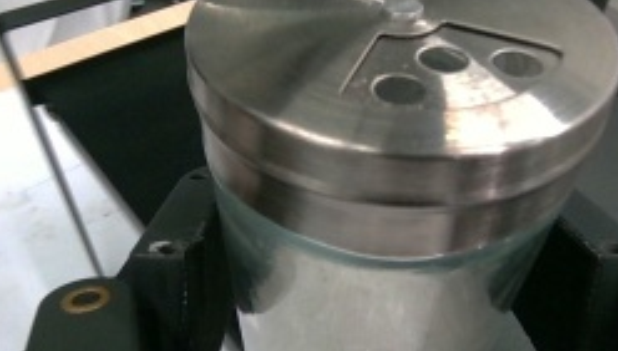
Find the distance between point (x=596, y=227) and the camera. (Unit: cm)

approx. 7.5 cm

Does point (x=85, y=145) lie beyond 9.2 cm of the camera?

yep

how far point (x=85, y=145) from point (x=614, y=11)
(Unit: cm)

approx. 242.9 cm

